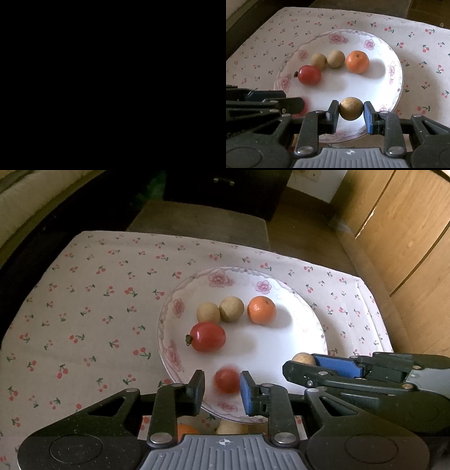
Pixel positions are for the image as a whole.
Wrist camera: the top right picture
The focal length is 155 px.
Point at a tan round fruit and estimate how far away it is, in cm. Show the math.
Pixel: (350, 108)
Edge pixels: (350, 96), (350, 120)
Span in pixels = 120 - 96 = 24 px
Physical span: about 2.2 cm
Depth = focal length * physical span / span in pixels = 155 * 2.2 / 24 = 14.2 cm
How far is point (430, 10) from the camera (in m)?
0.743
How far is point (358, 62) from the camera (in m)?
0.221
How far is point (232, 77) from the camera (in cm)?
27.8
